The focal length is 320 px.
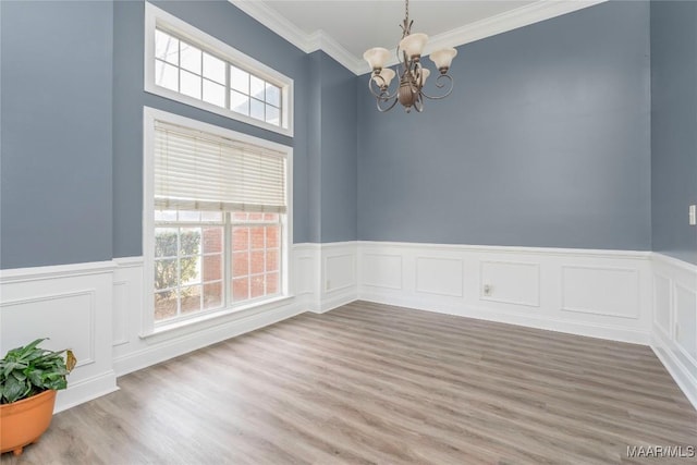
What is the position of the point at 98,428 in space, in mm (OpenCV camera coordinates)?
(-1457, 1143, 1862)

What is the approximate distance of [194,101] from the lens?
2963mm

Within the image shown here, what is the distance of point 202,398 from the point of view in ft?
7.16

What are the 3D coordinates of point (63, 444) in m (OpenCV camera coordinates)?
(-1.54, 1.15, 1.73)

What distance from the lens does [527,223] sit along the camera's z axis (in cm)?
376

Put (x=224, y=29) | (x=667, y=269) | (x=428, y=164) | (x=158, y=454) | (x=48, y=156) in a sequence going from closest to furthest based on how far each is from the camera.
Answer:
1. (x=158, y=454)
2. (x=48, y=156)
3. (x=667, y=269)
4. (x=224, y=29)
5. (x=428, y=164)

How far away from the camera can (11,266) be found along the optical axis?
189 centimetres

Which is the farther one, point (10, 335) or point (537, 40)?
point (537, 40)

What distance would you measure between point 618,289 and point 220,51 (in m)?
4.72

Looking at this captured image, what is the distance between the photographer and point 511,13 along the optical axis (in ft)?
12.3

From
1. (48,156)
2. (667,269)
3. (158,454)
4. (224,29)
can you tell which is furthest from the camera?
(224,29)

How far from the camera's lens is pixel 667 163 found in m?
2.75

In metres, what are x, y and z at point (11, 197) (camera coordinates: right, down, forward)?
(-1.98, -0.20, 1.88)

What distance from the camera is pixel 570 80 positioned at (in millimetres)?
3504

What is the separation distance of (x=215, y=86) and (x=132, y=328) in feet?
7.84

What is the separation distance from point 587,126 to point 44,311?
4.97m

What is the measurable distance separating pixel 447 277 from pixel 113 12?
14.0 ft

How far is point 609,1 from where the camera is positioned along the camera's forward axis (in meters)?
3.30

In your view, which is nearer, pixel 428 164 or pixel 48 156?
pixel 48 156

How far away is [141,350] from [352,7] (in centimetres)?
407

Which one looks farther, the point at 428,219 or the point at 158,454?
the point at 428,219

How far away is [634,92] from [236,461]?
4575 mm

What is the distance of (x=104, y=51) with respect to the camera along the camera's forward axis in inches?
88.7
